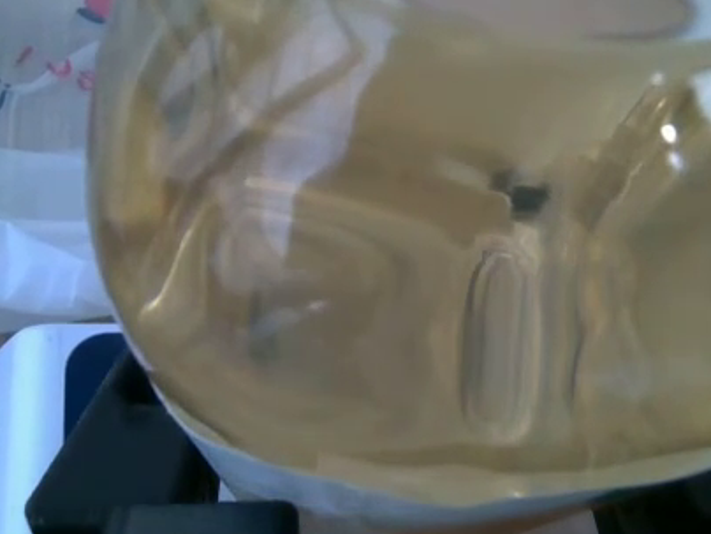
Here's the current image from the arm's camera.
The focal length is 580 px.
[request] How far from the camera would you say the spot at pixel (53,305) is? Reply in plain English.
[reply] The range from the camera to the spot at pixel (53,305) is 17.1 centimeters.
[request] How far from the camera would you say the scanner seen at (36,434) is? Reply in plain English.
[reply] The range from the camera to the scanner seen at (36,434) is 14.0 centimeters.
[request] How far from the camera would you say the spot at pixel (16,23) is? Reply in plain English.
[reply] The range from the camera to the spot at pixel (16,23) is 23.7 centimeters.
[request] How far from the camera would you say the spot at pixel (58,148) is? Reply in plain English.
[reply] The range from the camera to the spot at pixel (58,148) is 23.2 centimeters.
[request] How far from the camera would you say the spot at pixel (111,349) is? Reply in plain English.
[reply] The range from the camera to the spot at pixel (111,349) is 15.6 centimeters.
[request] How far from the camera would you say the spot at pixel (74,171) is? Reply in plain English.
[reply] The range from the camera to the spot at pixel (74,171) is 23.0 centimeters.
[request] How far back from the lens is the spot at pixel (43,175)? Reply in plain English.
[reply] The spot at pixel (43,175) has a depth from the camera of 22.1 centimeters.
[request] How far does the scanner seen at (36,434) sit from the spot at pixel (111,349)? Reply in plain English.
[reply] The real-world distance between the spot at pixel (111,349) and the scanner seen at (36,434) is approximately 2.8 centimeters.
